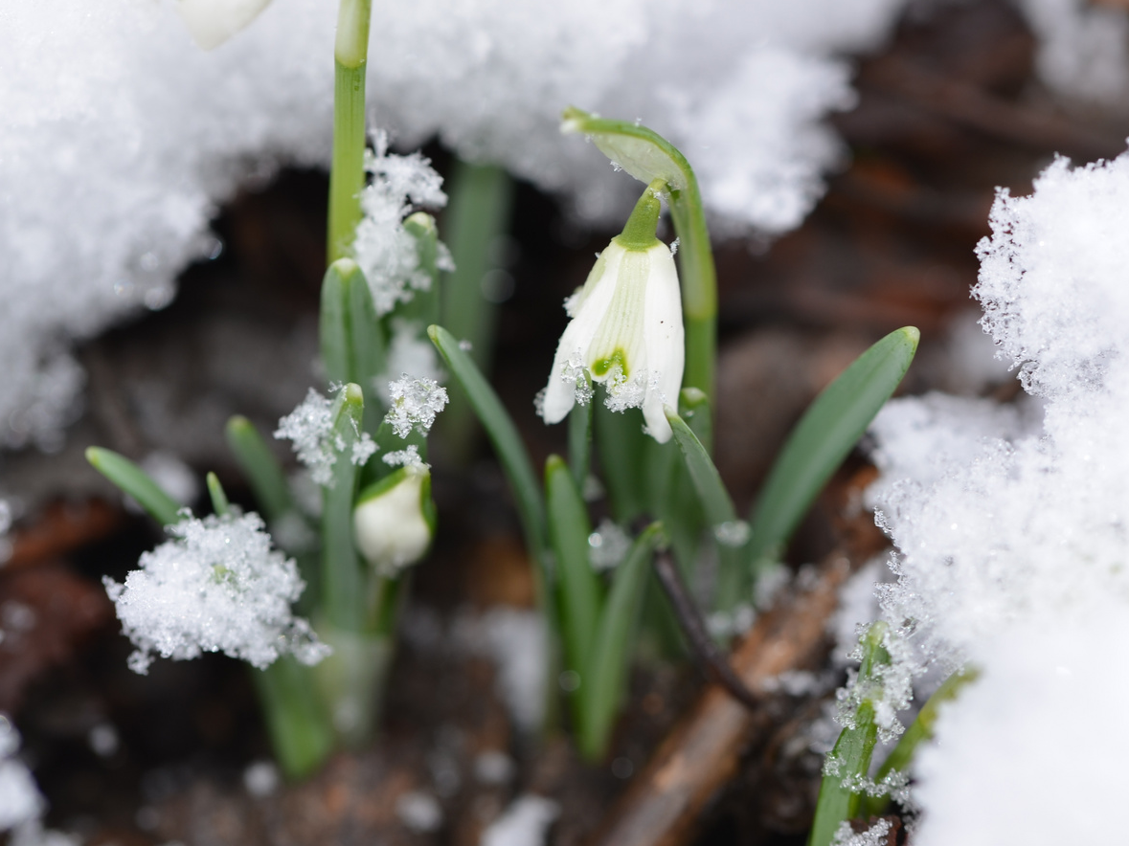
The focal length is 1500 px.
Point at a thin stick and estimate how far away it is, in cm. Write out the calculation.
Location: (698, 630)
Edge pixels: (653, 553), (753, 709)
Size in pixels = √((753 - 653)² + (709 - 553)²) = 185 px
Real size ≈ 1.9 cm
Depth = focal length · real size / size in pixels = 1500 · 1.9 / 185 = 15.4 cm
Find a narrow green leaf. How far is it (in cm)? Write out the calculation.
Location: (467, 277)
Edge pixels: (458, 460), (480, 164)
Size in pixels = √((480 - 458)² + (460 - 164)²) = 297 px
Real size ≈ 3.7 cm
Depth = focal length · real size / size in pixels = 1500 · 3.7 / 297 = 18.7 cm
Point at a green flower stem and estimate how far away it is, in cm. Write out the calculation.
Location: (688, 227)
Edge pixels: (624, 123), (715, 392)
Size in pixels = √((715 - 624)² + (392 - 123)²) = 284 px
Real size ≈ 2.6 cm
Depth = focal length · real size / size in pixels = 1500 · 2.6 / 284 = 13.7 cm
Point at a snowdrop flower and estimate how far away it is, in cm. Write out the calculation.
Location: (623, 326)
Edge pixels: (608, 405), (658, 180)
Size in pixels = √((658 - 608)² + (405 - 180)²) = 230 px
Real size ≈ 2.0 cm
Depth = focal length · real size / size in pixels = 1500 · 2.0 / 230 = 13.0 cm
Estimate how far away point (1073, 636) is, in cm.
12.8
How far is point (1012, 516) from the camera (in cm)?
13.5
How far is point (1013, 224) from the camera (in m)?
0.141
